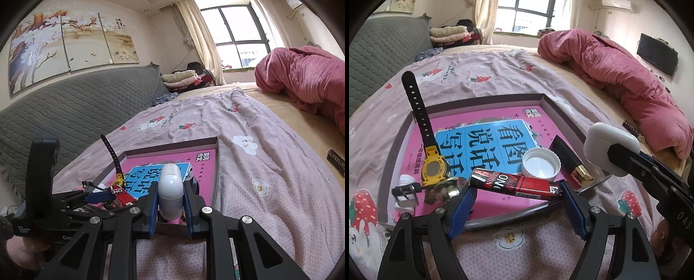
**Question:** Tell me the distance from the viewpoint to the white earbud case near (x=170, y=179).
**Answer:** Around 10.7cm.

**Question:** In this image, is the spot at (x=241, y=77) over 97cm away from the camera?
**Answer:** Yes.

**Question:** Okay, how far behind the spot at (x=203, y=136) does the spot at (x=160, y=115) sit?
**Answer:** Around 38.3cm.

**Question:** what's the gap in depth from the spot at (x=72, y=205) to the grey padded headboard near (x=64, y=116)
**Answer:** Around 47.7cm.

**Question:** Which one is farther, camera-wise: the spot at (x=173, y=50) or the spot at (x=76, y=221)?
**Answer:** The spot at (x=173, y=50).

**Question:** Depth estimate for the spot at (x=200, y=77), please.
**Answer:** Around 190.6cm.

